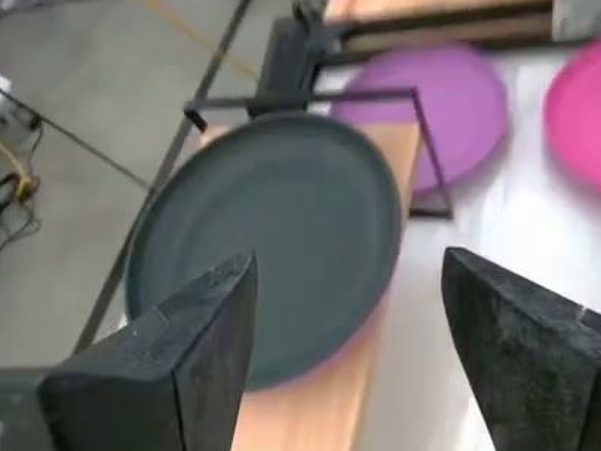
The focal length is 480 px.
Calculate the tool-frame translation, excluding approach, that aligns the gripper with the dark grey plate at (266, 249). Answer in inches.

1.5 in to the left / 3.3 in down

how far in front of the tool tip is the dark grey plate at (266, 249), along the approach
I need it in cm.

~18.5 cm

